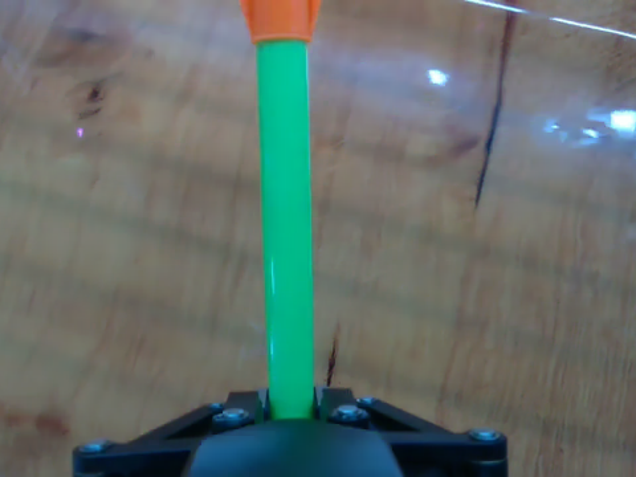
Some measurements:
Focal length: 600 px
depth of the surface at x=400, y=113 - 13.6 in
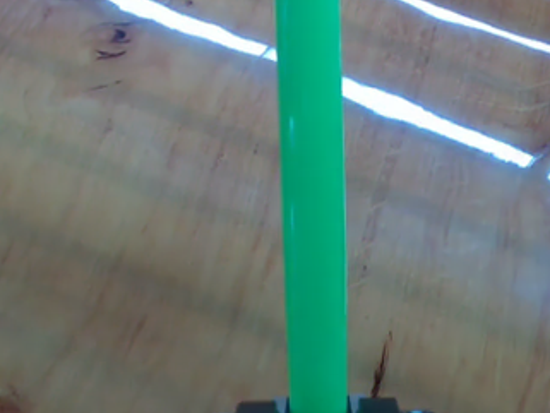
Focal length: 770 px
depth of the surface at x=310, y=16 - 5.4 in
